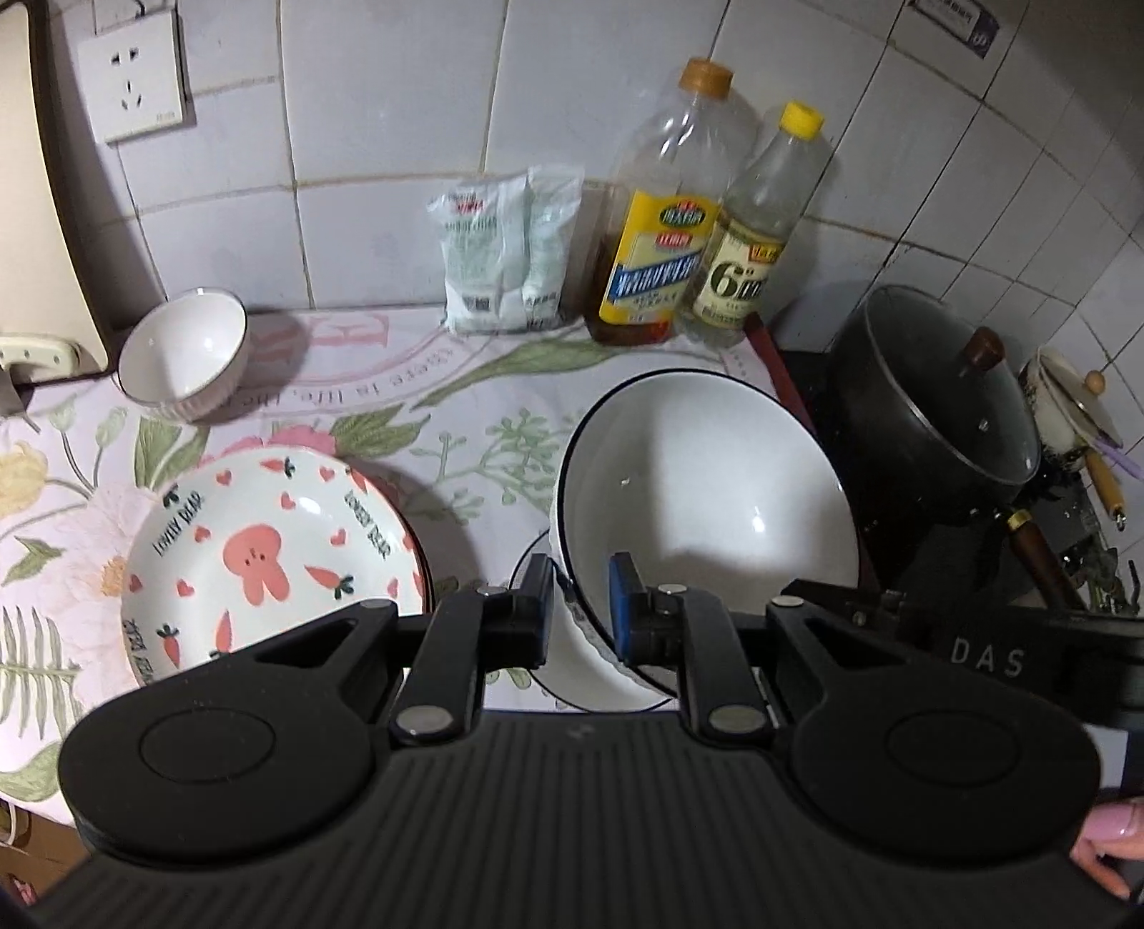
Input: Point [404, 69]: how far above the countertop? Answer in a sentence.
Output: Point [404, 69] is 21.7 cm above the countertop.
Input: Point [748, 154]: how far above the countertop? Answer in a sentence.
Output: Point [748, 154] is 17.7 cm above the countertop.
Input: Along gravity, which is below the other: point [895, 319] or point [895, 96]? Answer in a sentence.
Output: Of point [895, 319] and point [895, 96], point [895, 319] is lower.
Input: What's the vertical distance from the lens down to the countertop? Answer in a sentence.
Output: The lens's height over the countertop is 33.5 cm.
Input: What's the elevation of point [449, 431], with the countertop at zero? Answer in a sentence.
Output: Relative to the countertop, the height of point [449, 431] is 0.0 cm.
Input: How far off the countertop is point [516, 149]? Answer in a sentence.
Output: Point [516, 149] is 15.2 cm above the countertop.
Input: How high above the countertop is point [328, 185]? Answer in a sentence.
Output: Relative to the countertop, the height of point [328, 185] is 12.3 cm.
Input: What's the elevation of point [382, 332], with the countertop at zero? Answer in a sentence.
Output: Point [382, 332] is 0.0 cm above the countertop.
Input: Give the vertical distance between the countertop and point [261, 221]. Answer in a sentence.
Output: Relative to the countertop, the height of point [261, 221] is 9.6 cm.
